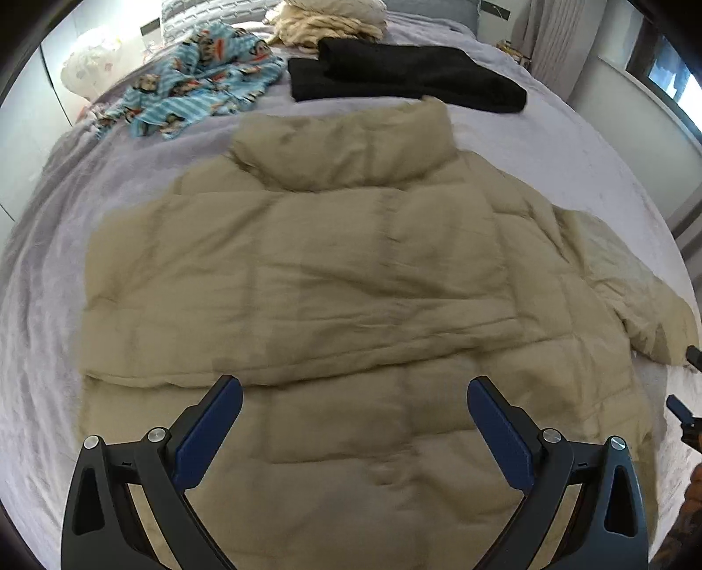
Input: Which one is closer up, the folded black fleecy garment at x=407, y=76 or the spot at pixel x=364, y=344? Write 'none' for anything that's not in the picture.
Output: spot at pixel x=364, y=344
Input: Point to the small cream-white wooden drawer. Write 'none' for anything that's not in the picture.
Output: none
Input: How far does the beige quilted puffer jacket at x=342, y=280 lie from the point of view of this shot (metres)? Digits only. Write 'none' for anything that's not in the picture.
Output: 0.183
